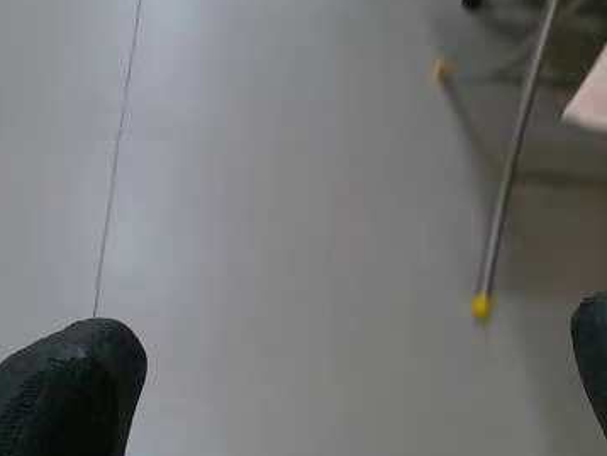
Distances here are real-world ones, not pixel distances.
Euclidean distance the spot at pixel (499, 209) to the spot at pixel (494, 226)	27 millimetres.
estimated depth of the spot at pixel (494, 226)	1049 millimetres.
the spot at pixel (499, 209) depth (from camera)	1048 millimetres.
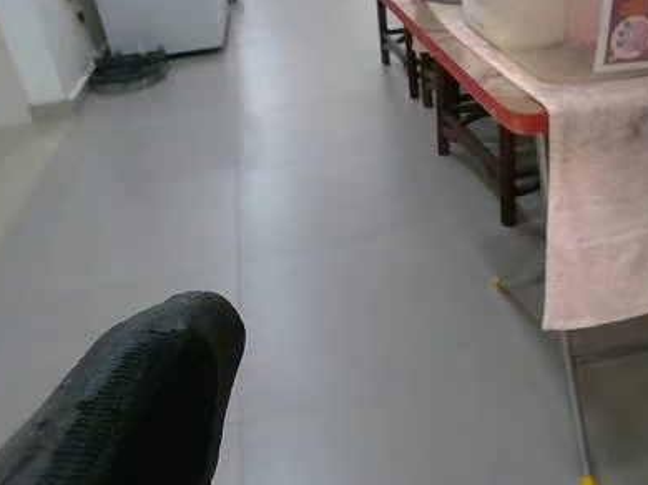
Euclidean distance the spot at pixel (168, 412) to the spot at pixel (610, 206)	585 millimetres.
estimated depth of the spot at pixel (610, 206)	592 millimetres.
the spot at pixel (564, 73) depth (from camera)	577 millimetres.
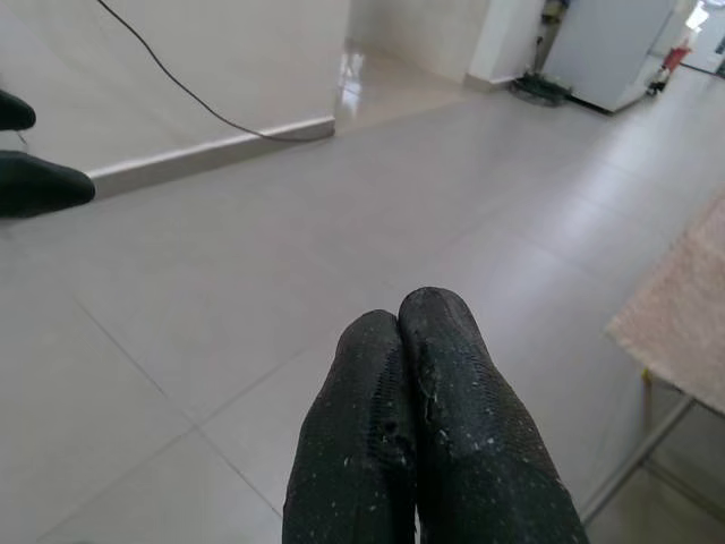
Euclidean distance the spot at pixel (205, 444) to the spot at pixel (144, 455)	94 millimetres.
estimated depth of the spot at pixel (679, 409)	714 millimetres.
the spot at pixel (62, 329) depth (from camera)	889 millimetres.
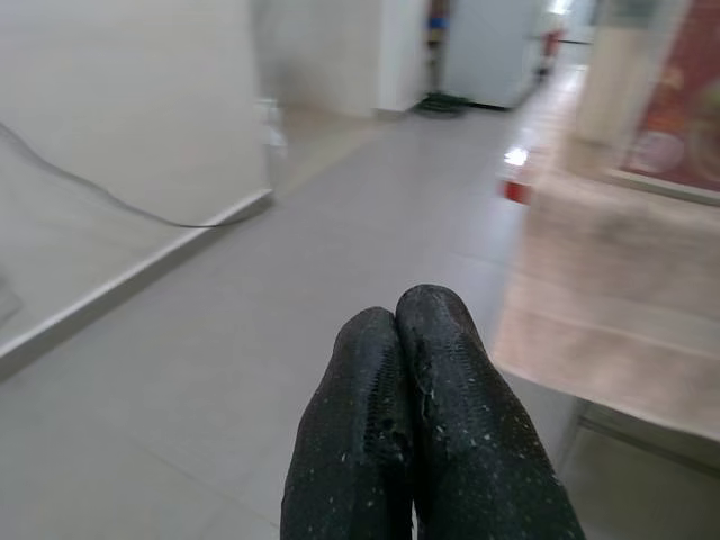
Euclidean distance the spot at pixel (667, 214) to the spot at pixel (632, 285)	74 millimetres.
estimated depth of the spot at pixel (69, 519)	890 millimetres.
the spot at pixel (534, 196) depth (from camera)	427 millimetres.
